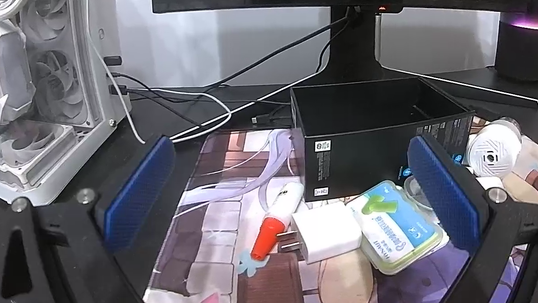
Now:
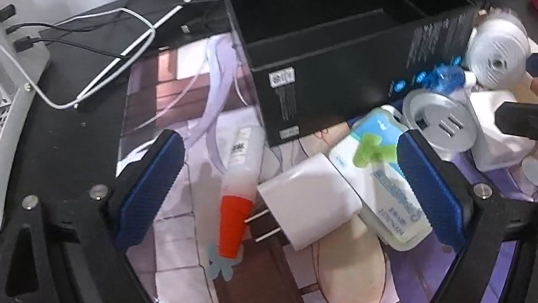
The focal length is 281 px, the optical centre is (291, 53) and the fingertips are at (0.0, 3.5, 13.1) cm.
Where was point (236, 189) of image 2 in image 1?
[276, 214]
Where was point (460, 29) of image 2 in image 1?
[457, 131]
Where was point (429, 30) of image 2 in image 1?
[429, 128]
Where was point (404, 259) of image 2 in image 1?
[387, 283]
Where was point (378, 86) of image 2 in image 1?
[390, 169]
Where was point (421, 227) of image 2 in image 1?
[405, 256]
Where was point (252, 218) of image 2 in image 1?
[283, 233]
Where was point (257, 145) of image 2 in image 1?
[297, 192]
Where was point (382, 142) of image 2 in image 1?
[384, 200]
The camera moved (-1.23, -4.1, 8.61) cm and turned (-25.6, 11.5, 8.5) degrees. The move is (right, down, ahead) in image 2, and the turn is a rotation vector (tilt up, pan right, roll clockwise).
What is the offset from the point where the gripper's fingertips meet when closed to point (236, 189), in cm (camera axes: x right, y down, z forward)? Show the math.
Match in image 1: (276, 214)
Lens distortion: too large to triangulate
Depth: about 14.3 cm
Right of the camera: about -3.1 cm
Down from the camera: about 7.7 cm
From the fingertips = (right, down, depth) - fingertips = (-3.1, 7.7, 14.3) - (0.0, 3.5, 13.1) = (-3.1, 4.2, 1.2) cm
Between the fingers? no
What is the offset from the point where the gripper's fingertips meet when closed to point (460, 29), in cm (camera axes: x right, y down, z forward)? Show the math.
Match in image 1: (457, 131)
Lens distortion: too large to triangulate
Depth: about 18.5 cm
Right of the camera: about 12.9 cm
Down from the camera: about -1.8 cm
From the fingertips = (right, down, depth) - fingertips = (12.9, -1.8, 18.5) - (0.0, 3.5, 13.1) = (12.9, -5.3, 5.4) cm
Between the fingers? no
